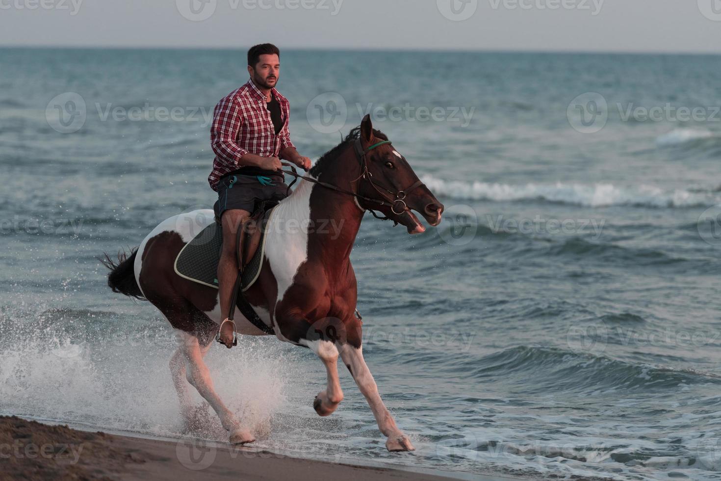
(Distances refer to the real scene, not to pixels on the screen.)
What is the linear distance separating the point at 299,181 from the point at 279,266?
752 millimetres

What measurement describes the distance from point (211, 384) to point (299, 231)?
2237 millimetres

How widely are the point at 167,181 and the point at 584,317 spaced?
22174mm

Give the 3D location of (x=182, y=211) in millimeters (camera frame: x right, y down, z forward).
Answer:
(-3573, -586, 35562)

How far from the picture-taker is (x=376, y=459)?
43.0ft

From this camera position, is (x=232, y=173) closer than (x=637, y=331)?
Yes

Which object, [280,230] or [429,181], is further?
[429,181]

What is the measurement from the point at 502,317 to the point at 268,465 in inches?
485

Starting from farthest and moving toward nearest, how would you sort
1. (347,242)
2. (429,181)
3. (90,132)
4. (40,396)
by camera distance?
(90,132) > (429,181) > (40,396) > (347,242)

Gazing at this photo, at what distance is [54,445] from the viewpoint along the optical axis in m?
10.9

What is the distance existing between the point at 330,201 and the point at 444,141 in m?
57.4

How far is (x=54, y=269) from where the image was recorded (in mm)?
26391

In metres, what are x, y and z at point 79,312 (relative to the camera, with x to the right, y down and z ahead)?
(-3.52, 0.90, 22.19)

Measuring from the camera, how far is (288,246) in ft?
41.4

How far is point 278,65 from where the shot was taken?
44.2 ft

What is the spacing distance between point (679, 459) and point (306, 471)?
3.41 meters

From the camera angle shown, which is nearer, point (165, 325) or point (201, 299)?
point (201, 299)

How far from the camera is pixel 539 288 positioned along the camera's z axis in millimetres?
27281

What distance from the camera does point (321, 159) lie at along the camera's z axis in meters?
12.9

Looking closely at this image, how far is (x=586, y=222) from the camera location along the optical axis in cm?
3953

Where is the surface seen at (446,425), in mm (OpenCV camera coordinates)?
(752, 1612, 15453)

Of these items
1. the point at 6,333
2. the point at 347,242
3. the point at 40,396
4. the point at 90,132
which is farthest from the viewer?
the point at 90,132

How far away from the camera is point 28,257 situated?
27500 mm
